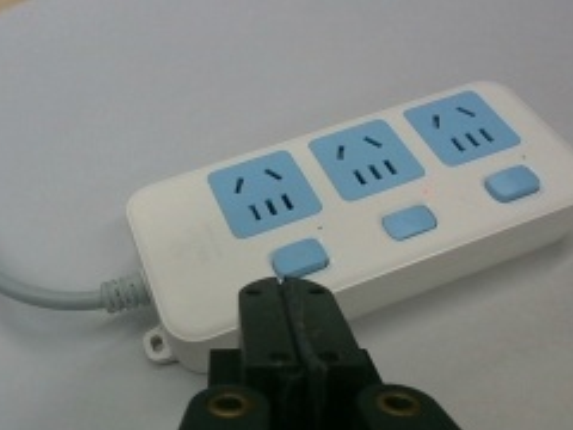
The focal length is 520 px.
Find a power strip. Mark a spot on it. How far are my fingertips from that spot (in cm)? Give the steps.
Where the fingertips would meet: at (283, 319), depth ≈ 11.4 cm
Power strip: at (378, 206), depth ≈ 18.8 cm
Ahead = object depth - fingertip depth = 18.8 - 11.4 = 7.4 cm
Right of the fingertips ≈ 4.1 cm
Down from the fingertips ≈ -3.6 cm
Distance = √(ahead² + right² + down²) = √(7.4² + 4.1² + (-3.6)²) = 9.2 cm
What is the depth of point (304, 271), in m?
0.175
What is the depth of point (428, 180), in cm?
19.4
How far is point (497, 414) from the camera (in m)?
0.175
